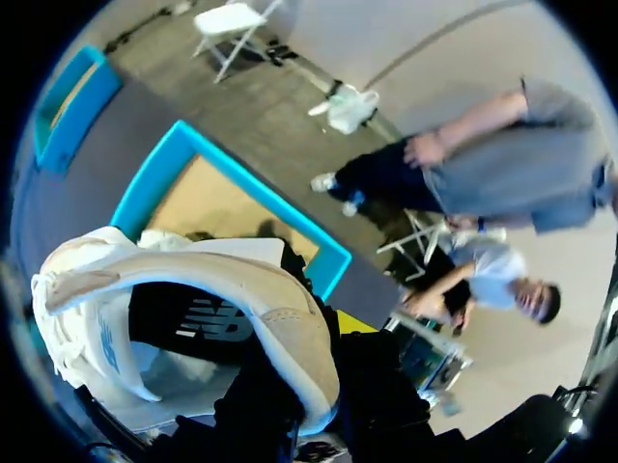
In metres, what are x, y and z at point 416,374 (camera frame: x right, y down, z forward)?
(0.659, 0.965, 1.075)

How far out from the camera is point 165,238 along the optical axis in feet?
0.94

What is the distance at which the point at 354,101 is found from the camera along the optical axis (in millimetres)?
1078

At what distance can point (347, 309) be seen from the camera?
0.52 metres

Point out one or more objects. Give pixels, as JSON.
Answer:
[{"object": "white shoe", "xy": [184, 280]}]

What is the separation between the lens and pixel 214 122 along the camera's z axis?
98.7 cm

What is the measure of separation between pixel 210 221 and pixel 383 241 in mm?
1314

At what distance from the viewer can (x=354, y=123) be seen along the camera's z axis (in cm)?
124.5

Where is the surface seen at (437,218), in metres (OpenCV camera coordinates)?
(1.127, -0.184, 1.762)

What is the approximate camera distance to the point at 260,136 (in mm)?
1109

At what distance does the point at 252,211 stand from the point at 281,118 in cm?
104.5

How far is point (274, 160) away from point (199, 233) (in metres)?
0.92

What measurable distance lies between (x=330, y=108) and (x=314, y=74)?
0.34 meters

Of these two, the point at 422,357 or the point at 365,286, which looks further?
the point at 422,357

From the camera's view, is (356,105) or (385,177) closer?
(385,177)

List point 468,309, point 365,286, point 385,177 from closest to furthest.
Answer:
point 365,286
point 385,177
point 468,309

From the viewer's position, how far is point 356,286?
52.2cm

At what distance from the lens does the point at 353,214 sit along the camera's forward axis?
1367mm
